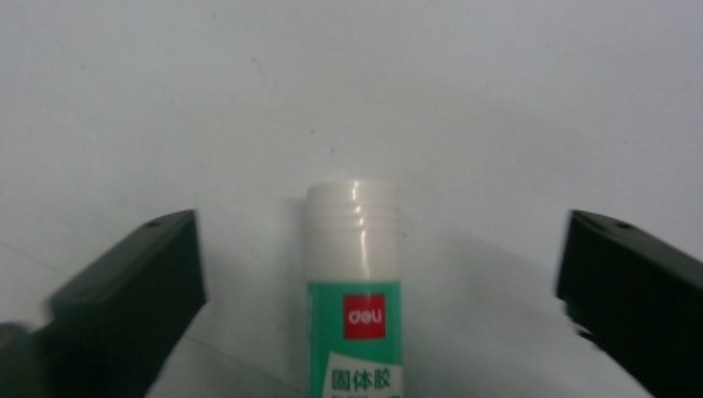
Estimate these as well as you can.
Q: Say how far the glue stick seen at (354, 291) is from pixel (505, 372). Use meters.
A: Estimated: 0.060 m.
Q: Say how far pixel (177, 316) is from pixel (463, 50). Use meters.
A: Estimated: 0.120 m.
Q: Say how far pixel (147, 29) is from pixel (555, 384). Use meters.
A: Estimated: 0.174 m.
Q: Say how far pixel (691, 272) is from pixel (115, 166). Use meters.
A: Estimated: 0.144 m.
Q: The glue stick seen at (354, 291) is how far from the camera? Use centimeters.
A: Depth: 9.2 cm.
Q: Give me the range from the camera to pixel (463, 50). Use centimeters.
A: About 13.5 cm from the camera.
